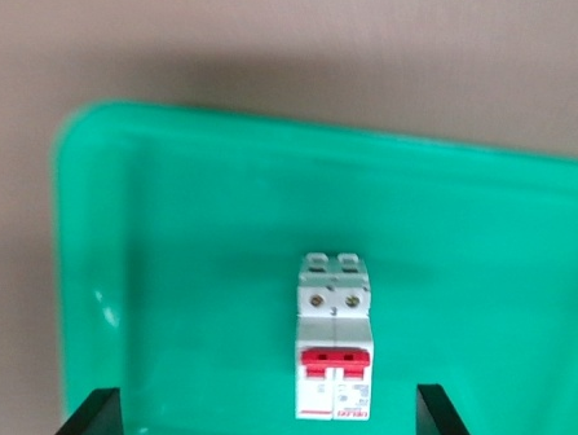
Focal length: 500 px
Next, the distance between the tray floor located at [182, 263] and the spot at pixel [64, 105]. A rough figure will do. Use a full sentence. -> A string stretched from the tray floor located at [182, 263] to the spot at pixel [64, 105] would measure 4 in.
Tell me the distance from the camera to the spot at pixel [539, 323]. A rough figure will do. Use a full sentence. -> In camera coordinates, the spot at pixel [539, 323] has a depth of 11 in.
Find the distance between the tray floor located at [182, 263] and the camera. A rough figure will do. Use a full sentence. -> The range from the camera to the tray floor located at [182, 263] is 11 in.
